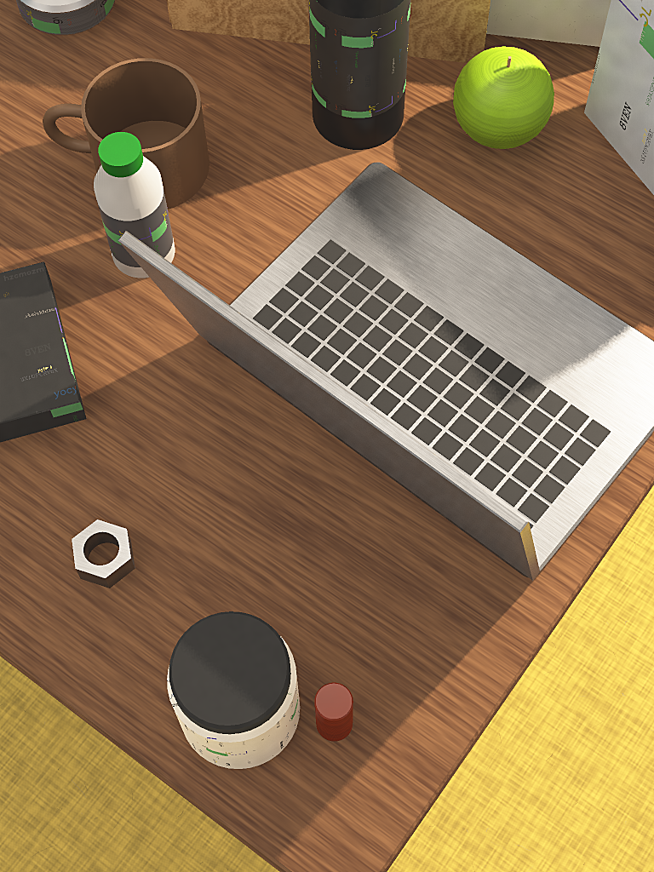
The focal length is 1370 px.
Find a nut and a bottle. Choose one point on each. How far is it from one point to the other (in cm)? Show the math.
Nut: pixel (96, 538), depth ≈ 95.6 cm
Bottle: pixel (131, 201), depth ≈ 98.1 cm
Difference in the image plane ≈ 24.1 cm
Depth difference = 98.1 - 95.6 = 2.5 cm
Distance = √(difference in the image plane² + depth difference²) = √(24.1² + 2.5²) = 24.2 cm
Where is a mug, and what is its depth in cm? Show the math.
Position in the image: (146, 114)
Edges: (84, 92), (208, 155)
Size in the image = √((208 - 84)² + (155 - 92)²) = 139 px
Real size ≈ 10.7 cm
Depth = focal length · real size / size in the image = 1370 · 10.7 / 139 = 105.5 cm
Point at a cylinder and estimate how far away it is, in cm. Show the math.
Position in the image: (334, 711)
Edges: (315, 712), (352, 712)
Size in the image = 352 - 315 = 37 px
Real size ≈ 2.3 cm
Depth = focal length · real size / size in the image = 1370 · 2.3 / 37 = 85.2 cm
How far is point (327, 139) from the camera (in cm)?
112.1
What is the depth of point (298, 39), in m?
1.164
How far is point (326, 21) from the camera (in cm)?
99.8
